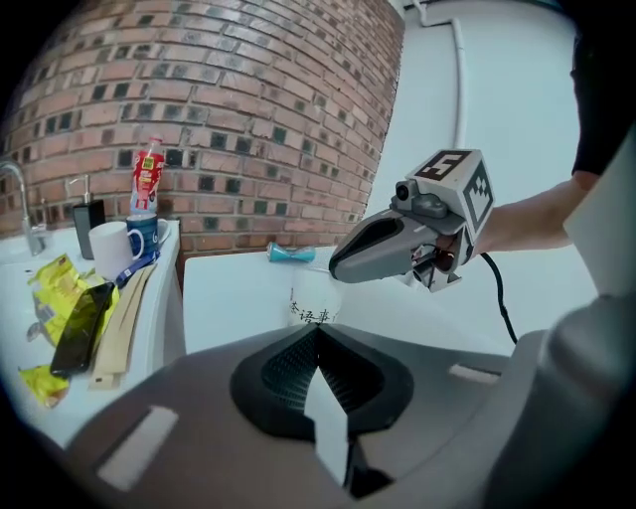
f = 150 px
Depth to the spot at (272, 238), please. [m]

0.568 meters

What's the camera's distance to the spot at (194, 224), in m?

0.374 meters

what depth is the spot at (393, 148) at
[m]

0.665 meters

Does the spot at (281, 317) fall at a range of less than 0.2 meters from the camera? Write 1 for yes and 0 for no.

0

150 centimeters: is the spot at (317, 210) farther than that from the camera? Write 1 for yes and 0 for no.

0

